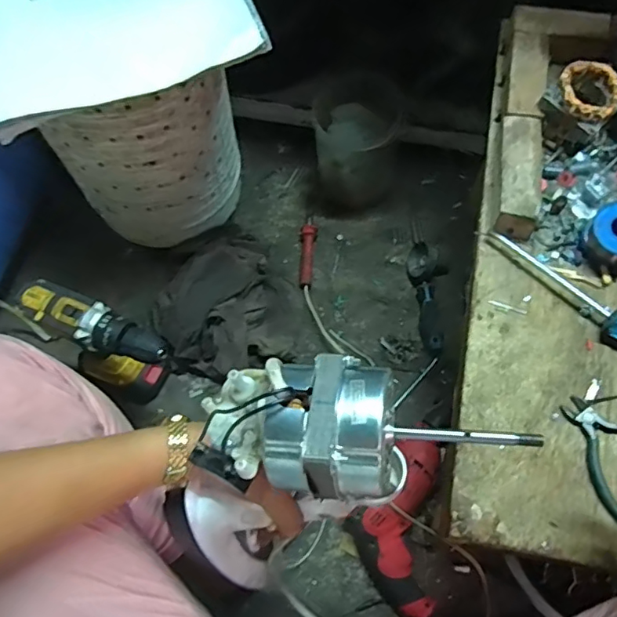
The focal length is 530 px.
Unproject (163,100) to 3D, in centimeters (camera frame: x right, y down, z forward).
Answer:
(-16.1, -23.2, 63.0)

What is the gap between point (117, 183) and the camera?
739 millimetres

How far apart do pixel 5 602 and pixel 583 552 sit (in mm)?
447

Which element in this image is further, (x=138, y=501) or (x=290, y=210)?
(x=290, y=210)

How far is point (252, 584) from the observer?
0.489m

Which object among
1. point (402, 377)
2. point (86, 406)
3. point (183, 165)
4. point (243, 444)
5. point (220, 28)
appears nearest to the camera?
point (243, 444)

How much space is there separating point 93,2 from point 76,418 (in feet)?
1.557

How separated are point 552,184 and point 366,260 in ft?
1.297

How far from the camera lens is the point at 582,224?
538 millimetres

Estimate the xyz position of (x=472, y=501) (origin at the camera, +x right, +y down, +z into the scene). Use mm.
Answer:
(140, 165, 438)

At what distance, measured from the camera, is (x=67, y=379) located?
45.6 centimetres

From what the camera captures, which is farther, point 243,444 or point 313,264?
point 313,264

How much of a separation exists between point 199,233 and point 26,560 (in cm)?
59.4

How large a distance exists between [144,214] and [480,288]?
0.509 m

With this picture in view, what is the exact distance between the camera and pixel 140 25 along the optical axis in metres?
0.628

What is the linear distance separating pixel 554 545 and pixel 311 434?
0.886ft

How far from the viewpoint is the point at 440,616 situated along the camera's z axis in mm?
670

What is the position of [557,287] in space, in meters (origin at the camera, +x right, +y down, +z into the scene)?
(0.246, -0.020, 0.516)

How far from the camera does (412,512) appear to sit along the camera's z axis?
27.75 inches

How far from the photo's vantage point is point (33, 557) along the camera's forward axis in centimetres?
38.9

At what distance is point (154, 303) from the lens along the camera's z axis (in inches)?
34.16

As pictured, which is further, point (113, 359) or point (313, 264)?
point (313, 264)

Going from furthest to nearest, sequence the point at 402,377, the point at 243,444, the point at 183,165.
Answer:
the point at 402,377 → the point at 183,165 → the point at 243,444
